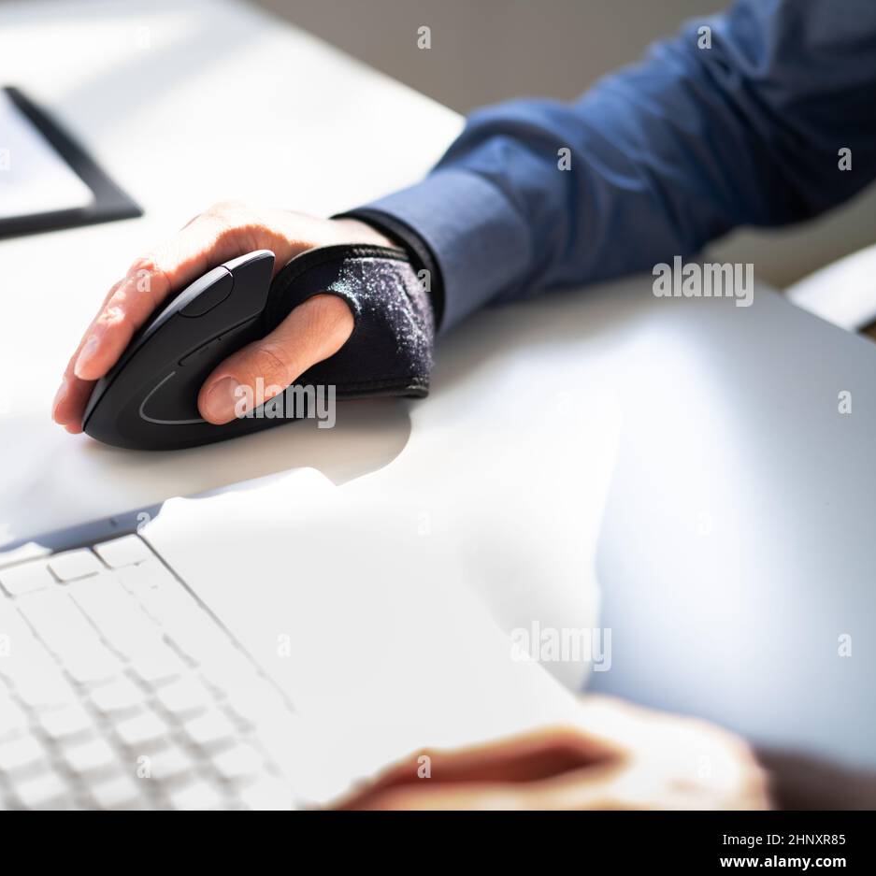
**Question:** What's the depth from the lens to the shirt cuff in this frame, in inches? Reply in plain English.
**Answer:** 30.3 inches.

